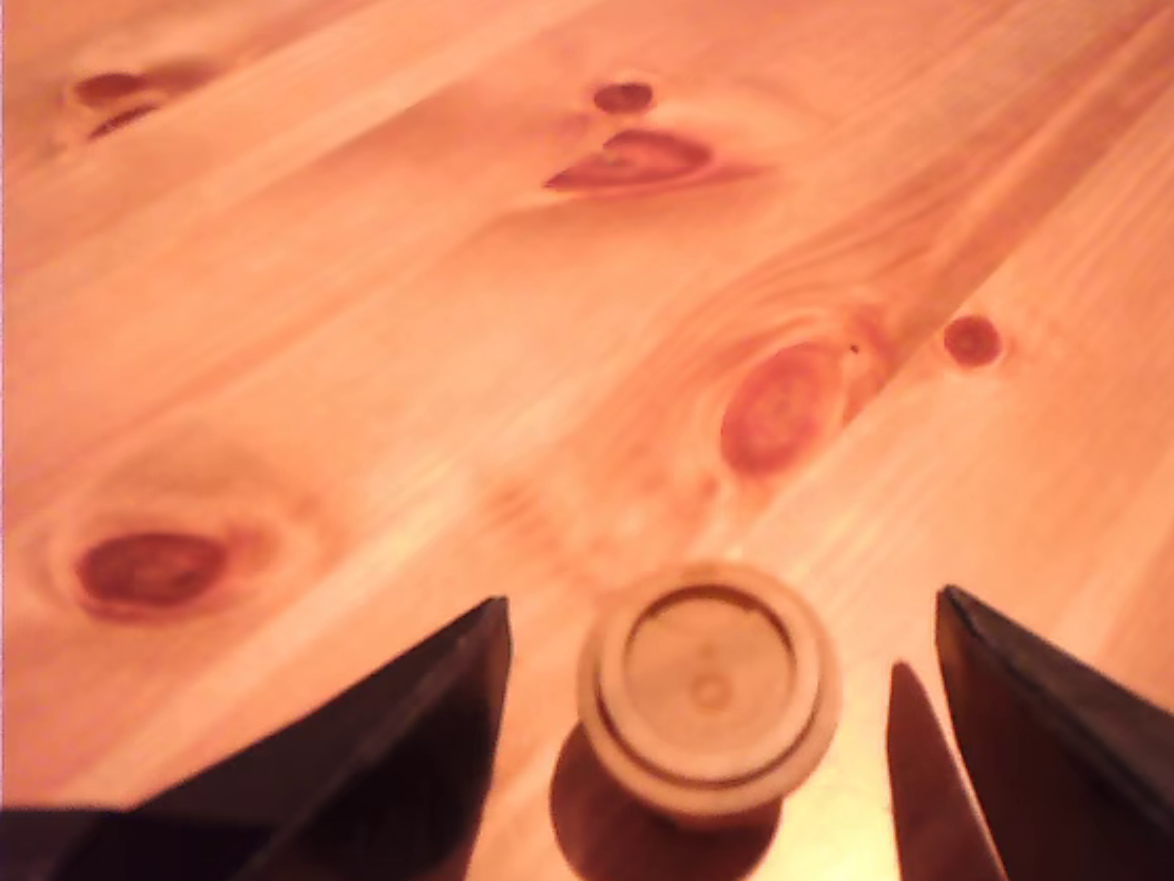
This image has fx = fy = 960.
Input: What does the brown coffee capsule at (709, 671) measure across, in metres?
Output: The brown coffee capsule at (709, 671) measures 0.029 metres across.
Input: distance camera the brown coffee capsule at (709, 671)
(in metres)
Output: The camera sees the brown coffee capsule at (709, 671) at a depth of 0.110 metres.
